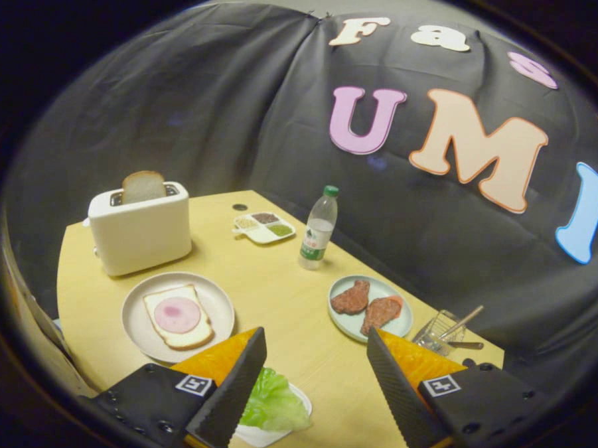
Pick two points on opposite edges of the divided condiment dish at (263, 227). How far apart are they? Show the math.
True size ≈ 18.9 cm
Edge pixels: (233, 228), (295, 228)
Size in the image = 295 - 233 = 62 px
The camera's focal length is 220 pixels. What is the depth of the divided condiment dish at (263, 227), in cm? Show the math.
Depth = focal length · true size / size in the image = 220 · 18.9 / 62 = 67.1 cm
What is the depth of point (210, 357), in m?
0.090
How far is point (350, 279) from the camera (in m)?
0.523
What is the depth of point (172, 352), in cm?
23.4
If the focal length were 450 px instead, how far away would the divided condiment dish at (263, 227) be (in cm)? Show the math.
Depth = focal length · true size / size in the image = 450 · 18.9 / 62 = 137.2 cm
